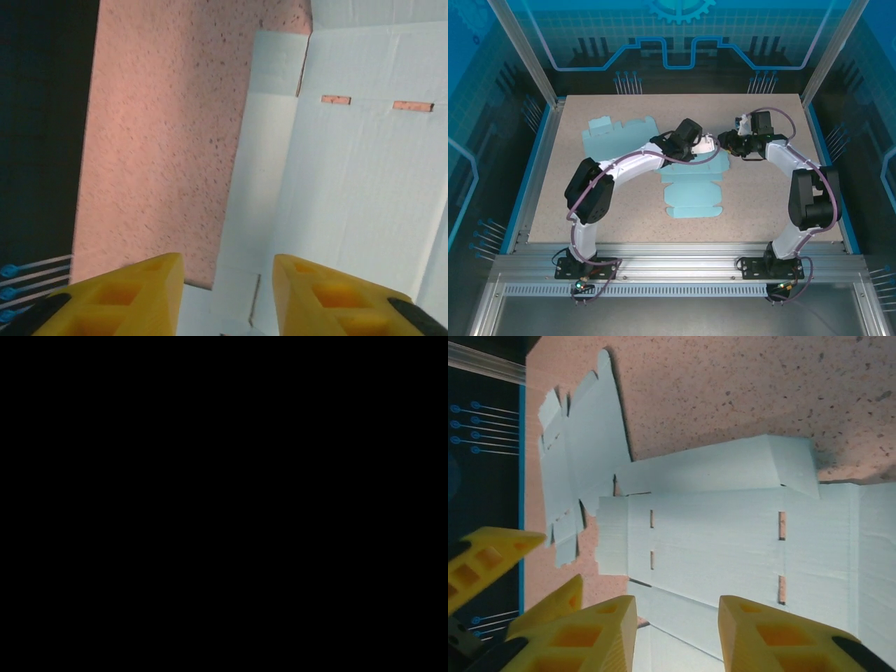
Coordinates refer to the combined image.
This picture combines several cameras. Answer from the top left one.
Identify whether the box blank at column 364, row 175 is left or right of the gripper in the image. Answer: Easy: right.
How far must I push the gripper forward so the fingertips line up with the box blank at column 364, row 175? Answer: 9.0 cm from the fingertips.
